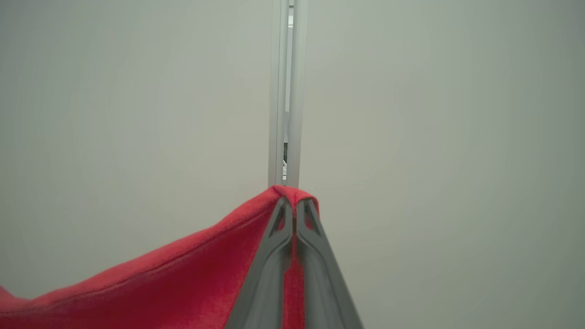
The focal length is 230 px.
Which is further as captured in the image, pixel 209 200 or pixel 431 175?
pixel 209 200

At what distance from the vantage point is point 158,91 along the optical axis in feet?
1.813

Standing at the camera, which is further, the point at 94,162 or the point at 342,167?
the point at 94,162

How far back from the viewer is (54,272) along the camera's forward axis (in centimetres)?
67.0

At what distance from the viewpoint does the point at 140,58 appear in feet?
1.787

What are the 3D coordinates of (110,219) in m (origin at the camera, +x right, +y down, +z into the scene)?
(-0.507, 0.104, 0.622)

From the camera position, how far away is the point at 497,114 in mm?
458

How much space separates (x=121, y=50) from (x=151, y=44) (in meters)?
0.085

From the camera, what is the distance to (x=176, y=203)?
594 mm

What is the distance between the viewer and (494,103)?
456 mm

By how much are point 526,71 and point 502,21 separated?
0.368ft

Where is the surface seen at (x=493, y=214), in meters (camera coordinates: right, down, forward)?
(0.446, 0.073, 0.485)

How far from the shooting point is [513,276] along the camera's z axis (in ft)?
1.614

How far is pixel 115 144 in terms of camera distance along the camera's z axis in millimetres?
592

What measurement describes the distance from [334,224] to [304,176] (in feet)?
0.459

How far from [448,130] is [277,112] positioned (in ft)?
1.237

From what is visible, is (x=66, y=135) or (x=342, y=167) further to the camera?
(x=66, y=135)

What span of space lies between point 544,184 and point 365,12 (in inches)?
20.88

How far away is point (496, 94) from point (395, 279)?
46.1 cm

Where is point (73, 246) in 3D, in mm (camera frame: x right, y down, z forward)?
(-646, 190, 647)

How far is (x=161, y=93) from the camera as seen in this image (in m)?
0.554
